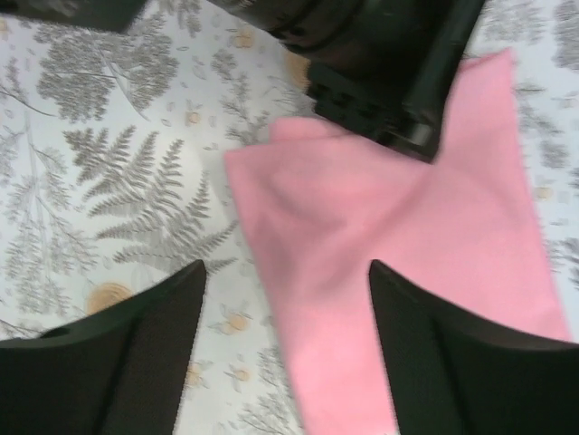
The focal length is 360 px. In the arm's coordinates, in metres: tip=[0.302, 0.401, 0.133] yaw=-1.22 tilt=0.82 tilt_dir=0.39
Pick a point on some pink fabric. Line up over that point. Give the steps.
Pink fabric: at (328, 201)
Where the gripper would land: (294, 241)
Gap right in the image ~ 0.024 m
Gap up in the image ~ 0.027 m
Image right, in the arm's axes = (cos(yaw), sin(yaw)) = (cos(-1.22), sin(-1.22)) = (0.344, -0.939)
Image up, in the arm's axes = (-sin(yaw), cos(yaw)) = (0.939, 0.344)
Move = gap right * image right + gap up * image up = 0.024 * (0.344, -0.939) + 0.027 * (0.939, 0.344) = (0.034, -0.013) m
Target = tip + move = (0.302, 0.401) + (0.034, -0.013) = (0.336, 0.388) m
Length of the move = sqrt(0.034**2 + (-0.013)**2) = 0.036 m
Lined up before the move (within 0.02 m)? 0.036 >= 0.02, so no
